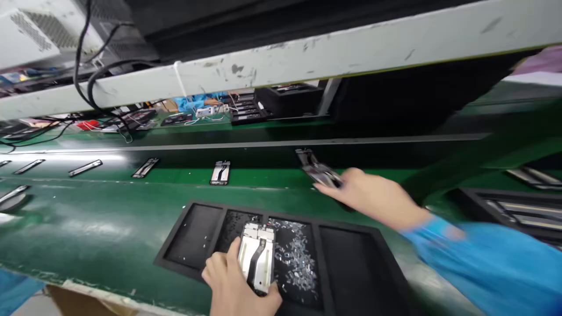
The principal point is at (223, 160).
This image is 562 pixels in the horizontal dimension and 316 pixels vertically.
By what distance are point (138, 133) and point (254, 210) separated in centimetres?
118.3

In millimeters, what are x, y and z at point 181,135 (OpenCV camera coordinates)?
(-348, -283, 1169)

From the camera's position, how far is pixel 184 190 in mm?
528

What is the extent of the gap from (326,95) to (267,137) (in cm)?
51.1

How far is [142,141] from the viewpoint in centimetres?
122.1

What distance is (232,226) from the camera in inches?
15.33

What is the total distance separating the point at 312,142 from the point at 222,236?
64.3cm

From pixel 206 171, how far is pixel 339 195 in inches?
18.75

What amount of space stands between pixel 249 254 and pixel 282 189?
0.864ft

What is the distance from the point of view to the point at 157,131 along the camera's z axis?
46.44 inches

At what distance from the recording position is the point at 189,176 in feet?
1.999

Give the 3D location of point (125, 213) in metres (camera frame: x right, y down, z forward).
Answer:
(-0.352, 0.254, 0.502)

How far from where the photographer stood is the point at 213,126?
0.983 metres

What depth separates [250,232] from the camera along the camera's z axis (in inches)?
13.21

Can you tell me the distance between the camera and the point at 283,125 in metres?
0.944

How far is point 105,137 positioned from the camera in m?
1.264

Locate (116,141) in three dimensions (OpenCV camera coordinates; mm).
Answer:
(-933, -227, 1228)
